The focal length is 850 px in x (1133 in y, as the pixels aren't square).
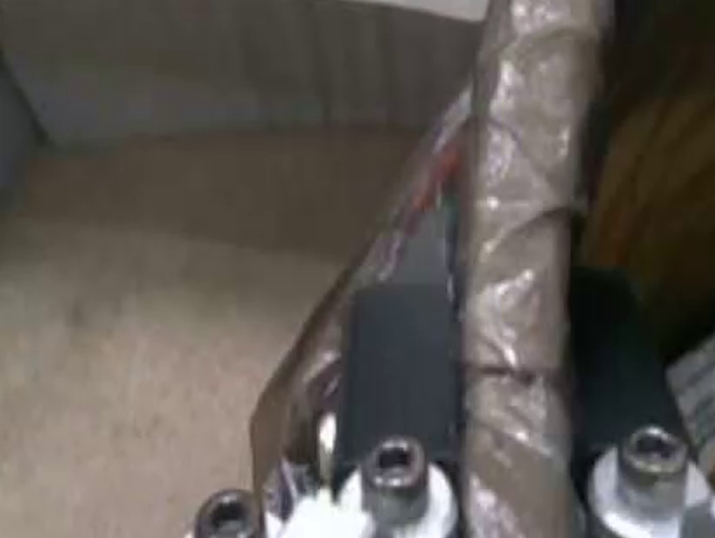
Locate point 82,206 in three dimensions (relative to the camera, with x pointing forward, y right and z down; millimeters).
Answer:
(790, -251, -44)

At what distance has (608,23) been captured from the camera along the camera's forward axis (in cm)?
11.7

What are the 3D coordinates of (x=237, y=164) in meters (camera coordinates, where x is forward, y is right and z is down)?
(0.787, -0.110, -0.072)

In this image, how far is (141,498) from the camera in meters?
0.628

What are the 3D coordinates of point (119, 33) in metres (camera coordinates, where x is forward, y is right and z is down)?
(0.734, -0.204, -0.151)

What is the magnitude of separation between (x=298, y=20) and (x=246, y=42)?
0.173ft

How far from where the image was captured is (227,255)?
73.0 centimetres

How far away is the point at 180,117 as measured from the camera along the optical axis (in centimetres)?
78.8

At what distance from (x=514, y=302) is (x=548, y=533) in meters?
0.023

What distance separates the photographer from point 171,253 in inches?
29.27

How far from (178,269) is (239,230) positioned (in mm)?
57

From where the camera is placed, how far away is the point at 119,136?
813 mm

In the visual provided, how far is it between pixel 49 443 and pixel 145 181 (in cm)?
20.8

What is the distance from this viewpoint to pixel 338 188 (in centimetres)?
75.0

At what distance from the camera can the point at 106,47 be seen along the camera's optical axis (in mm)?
747

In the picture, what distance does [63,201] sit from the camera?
79.9 cm
